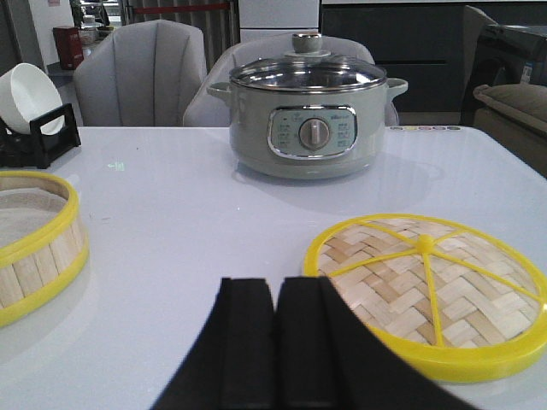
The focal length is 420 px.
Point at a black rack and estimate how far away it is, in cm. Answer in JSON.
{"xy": [37, 149], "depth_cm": 66.9}
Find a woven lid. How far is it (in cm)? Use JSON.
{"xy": [443, 290], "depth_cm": 34.7}
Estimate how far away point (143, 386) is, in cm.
30.7
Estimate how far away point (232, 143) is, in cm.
65.0
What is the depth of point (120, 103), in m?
1.513
